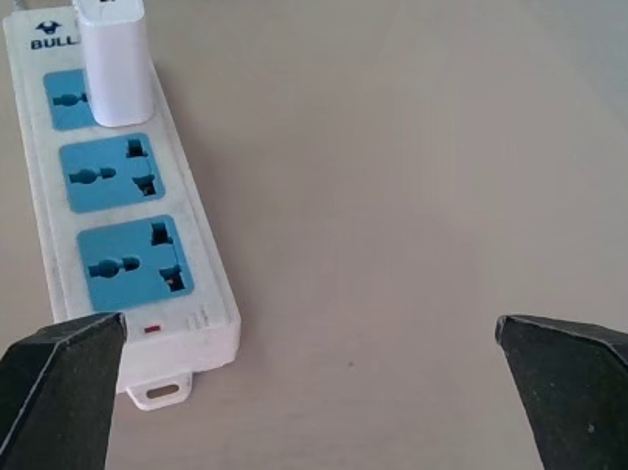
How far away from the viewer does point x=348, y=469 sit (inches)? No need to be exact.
8 in
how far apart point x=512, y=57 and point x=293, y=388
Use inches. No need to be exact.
10 in
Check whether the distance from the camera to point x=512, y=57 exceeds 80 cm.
no
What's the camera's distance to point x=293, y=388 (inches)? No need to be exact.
8 in
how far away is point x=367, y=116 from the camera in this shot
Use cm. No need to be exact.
31 cm
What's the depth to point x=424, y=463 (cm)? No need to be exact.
21 cm
